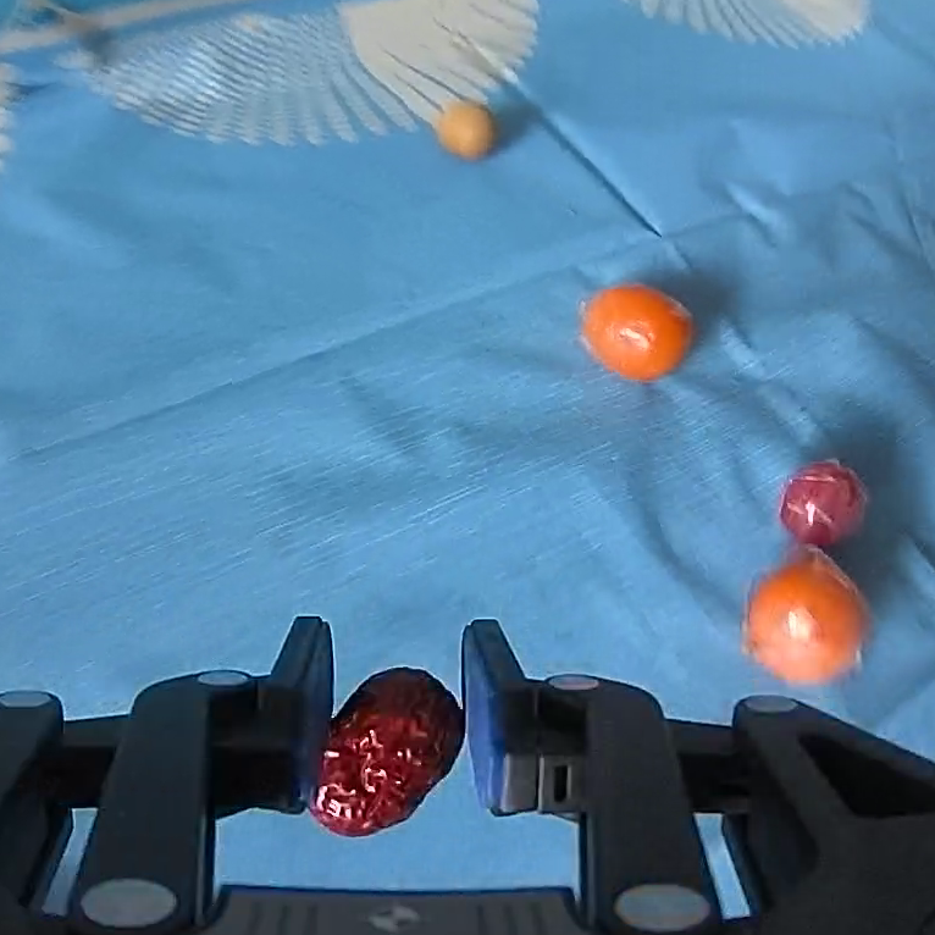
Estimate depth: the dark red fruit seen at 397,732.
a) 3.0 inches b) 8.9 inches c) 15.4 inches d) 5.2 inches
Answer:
d
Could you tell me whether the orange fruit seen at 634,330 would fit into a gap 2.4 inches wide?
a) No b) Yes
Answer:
b
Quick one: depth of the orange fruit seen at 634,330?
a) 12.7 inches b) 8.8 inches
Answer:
a
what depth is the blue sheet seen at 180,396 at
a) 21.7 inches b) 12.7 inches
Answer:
b
